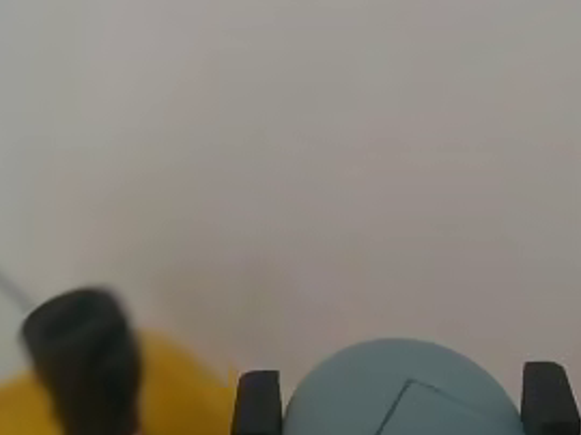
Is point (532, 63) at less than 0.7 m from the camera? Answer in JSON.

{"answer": true}

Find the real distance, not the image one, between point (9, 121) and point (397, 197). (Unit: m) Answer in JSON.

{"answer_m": 0.381}

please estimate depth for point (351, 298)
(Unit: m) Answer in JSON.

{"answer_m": 0.376}

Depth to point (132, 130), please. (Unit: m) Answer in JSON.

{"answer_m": 0.481}

